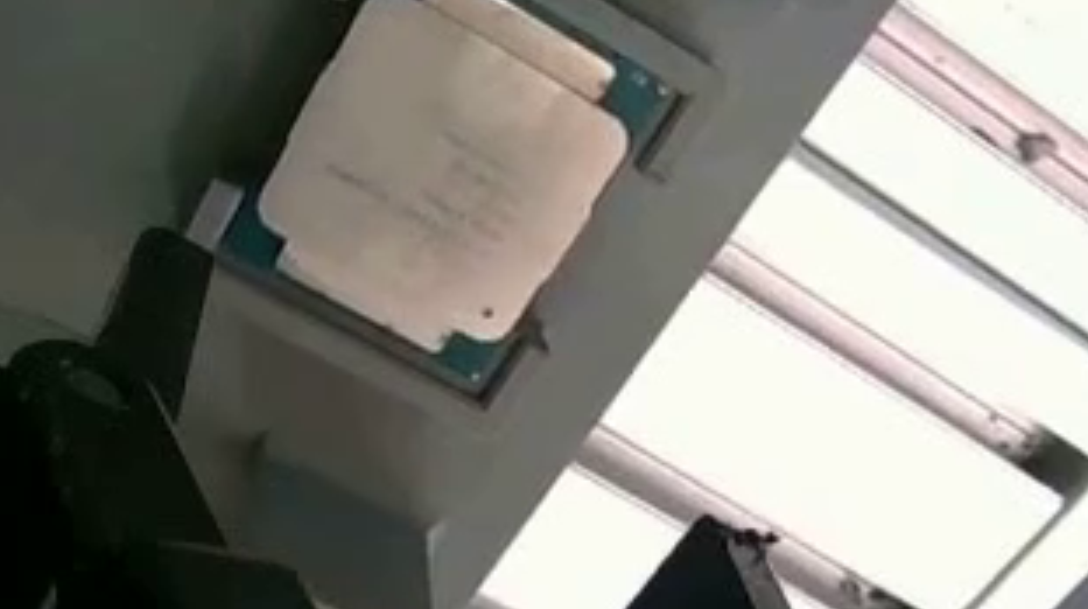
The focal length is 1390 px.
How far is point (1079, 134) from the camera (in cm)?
21.6
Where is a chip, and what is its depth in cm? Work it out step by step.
Position in the image: (460, 166)
Opposite edges: (357, 312), (509, 53)
Apparent span = √((509 − 357)² + (312 − 53)²) = 300 px
Actual span ≈ 4.3 cm
Distance from the camera = focal length × actual span / apparent span = 1390 × 4.3 / 300 = 19.9 cm
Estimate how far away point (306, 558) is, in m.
0.21
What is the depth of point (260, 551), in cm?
20.8
